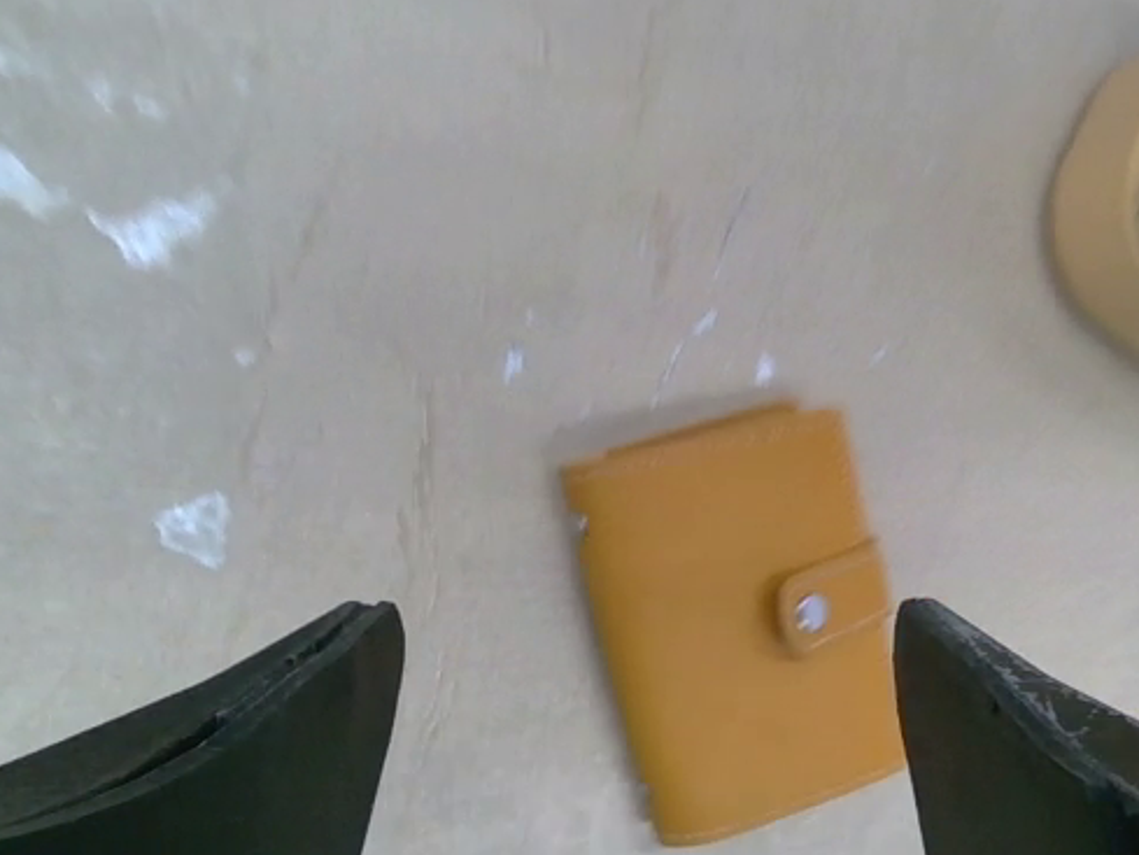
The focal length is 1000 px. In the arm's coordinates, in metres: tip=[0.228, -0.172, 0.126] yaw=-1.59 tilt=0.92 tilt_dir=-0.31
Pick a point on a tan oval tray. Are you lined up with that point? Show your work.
Tan oval tray: at (1093, 194)
Where the gripper would land if lowered straight down: (505, 567)
Error right in the image ≈ 0.166 m
Error up in the image ≈ 0.106 m
Image right, in the arm's axes = (cos(yaw), sin(yaw)) = (cos(-1.59), sin(-1.59)) = (-0.019, -1.000)
Image up, in the arm's axes = (-sin(yaw), cos(yaw)) = (1.000, -0.019)
Move = error right × image right + error up × image up = 0.166 × (-0.019, -1.000) + 0.106 × (1.000, -0.019) = (0.103, -0.168) m
Goal = tip + move = (0.228, -0.172) + (0.103, -0.168) = (0.331, -0.340) m
Length of the move = √(0.103² + (-0.168)²) = 0.197 m
Lined up (within 0.02 m)? 0.197 ≥ 0.02, so no
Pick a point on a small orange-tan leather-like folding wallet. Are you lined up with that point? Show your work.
Small orange-tan leather-like folding wallet: at (732, 618)
Where the gripper would land if lowered straight down: (505, 567)
Error right in the image ≈ 0.055 m
Error up in the image ≈ -0.014 m
Image right, in the arm's axes = (cos(yaw), sin(yaw)) = (cos(-1.59), sin(-1.59)) = (-0.019, -1.000)
Image up, in the arm's axes = (-sin(yaw), cos(yaw)) = (1.000, -0.019)
Move = error right × image right + error up × image up = 0.055 × (-0.019, -1.000) + (-0.014) × (1.000, -0.019) = (-0.015, -0.055) m
Goal = tip + move = (0.228, -0.172) + (-0.015, -0.055) = (0.213, -0.227) m
Length of the move = √((-0.015)² + (-0.055)²) = 0.057 m
Lined up (within 0.02 m)? 0.057 ≥ 0.02, so no
